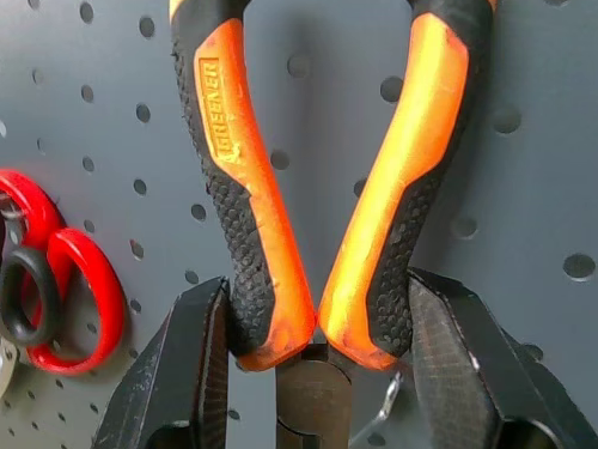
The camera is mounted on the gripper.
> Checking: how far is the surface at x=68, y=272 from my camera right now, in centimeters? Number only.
17.6
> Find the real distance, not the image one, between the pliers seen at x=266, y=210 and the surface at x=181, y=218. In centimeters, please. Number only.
7.2
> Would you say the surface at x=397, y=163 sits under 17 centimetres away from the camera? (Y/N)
Y
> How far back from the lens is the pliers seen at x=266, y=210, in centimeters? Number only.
8.2
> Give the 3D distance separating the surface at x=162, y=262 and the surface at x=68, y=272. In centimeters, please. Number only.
4.7
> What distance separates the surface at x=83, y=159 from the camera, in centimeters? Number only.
16.0
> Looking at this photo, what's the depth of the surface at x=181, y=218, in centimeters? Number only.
14.7
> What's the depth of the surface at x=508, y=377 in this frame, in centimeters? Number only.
6.5
